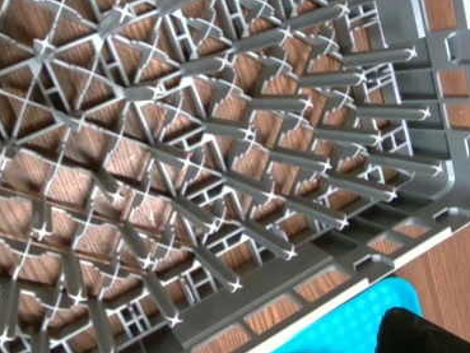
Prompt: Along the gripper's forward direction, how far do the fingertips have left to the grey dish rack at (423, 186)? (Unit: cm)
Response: About 31.1 cm.

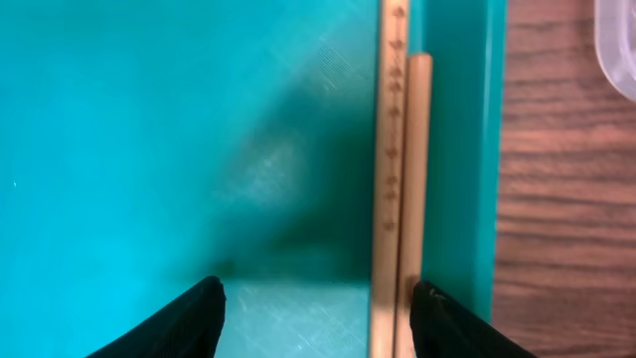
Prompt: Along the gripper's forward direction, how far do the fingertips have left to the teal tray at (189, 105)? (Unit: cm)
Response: About 3.1 cm.

